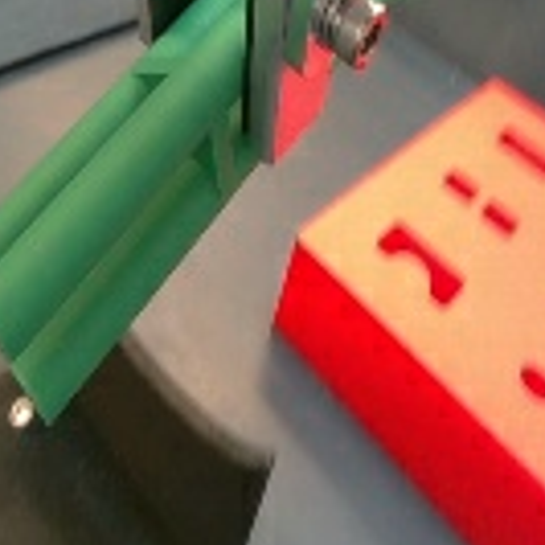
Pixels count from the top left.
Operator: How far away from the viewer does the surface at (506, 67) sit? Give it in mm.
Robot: Its depth is about 550 millimeters.
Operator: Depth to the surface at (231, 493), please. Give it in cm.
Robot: About 23 centimeters.
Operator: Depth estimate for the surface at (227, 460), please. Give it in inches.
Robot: 9 inches.
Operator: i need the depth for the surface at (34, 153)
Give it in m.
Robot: It's about 0.37 meters away.
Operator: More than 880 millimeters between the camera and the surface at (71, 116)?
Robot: no
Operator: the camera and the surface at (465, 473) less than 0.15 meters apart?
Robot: no
